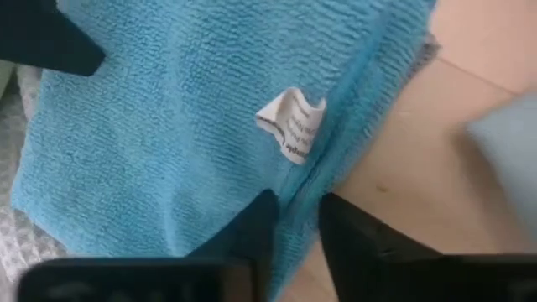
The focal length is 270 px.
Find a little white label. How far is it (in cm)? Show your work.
Location: (292, 125)
Opposite edges: (258, 111), (316, 133)
Size in the image = √((316 - 258)² + (133 - 111)²) = 62 px
True size ≈ 2.1 cm
Depth = focal length × true size / size in the image = 270 × 2.1 / 62 = 9.1 cm
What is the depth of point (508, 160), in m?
0.08
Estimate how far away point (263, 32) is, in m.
0.09
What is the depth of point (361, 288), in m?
0.07
